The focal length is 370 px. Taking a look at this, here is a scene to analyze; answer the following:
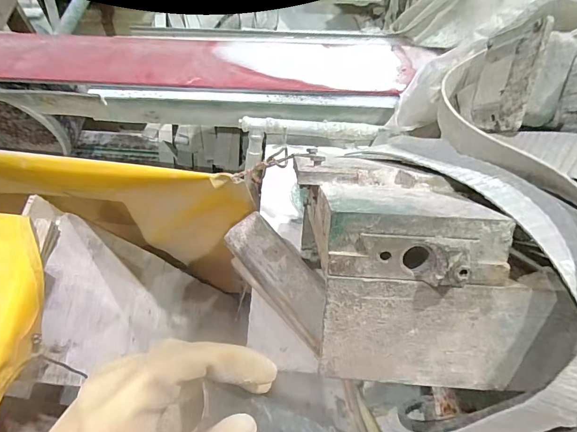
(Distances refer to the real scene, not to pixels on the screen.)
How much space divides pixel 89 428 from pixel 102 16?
1496mm

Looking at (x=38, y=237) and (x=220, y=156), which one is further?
(x=220, y=156)

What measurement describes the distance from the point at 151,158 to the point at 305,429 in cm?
83.8

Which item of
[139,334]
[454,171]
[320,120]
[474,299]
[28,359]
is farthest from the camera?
[139,334]

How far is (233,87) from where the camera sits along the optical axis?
705mm

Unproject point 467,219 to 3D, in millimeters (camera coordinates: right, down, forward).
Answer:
(118, 2, 259)

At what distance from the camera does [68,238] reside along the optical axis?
27.56 inches

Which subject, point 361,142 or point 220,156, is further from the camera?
point 220,156

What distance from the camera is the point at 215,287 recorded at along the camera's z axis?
43.46 inches

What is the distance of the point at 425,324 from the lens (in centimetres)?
27.3

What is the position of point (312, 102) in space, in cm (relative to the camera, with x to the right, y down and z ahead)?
(4.4, -21.1, 69.9)

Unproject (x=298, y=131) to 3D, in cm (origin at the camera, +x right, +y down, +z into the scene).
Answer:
(1.6, -15.3, 67.5)

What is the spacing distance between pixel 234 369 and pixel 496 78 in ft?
1.25

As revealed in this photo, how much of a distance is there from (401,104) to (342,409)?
0.90 metres

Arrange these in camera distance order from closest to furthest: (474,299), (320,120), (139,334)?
(474,299), (320,120), (139,334)

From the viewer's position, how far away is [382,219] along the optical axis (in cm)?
25.9

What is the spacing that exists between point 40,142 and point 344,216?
0.99 metres

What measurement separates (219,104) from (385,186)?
0.44m

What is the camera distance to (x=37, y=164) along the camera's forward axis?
669 mm

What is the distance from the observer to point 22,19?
1245 mm

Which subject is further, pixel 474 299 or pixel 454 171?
pixel 454 171

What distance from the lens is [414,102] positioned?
0.62 m

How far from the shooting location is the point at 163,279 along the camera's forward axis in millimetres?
922
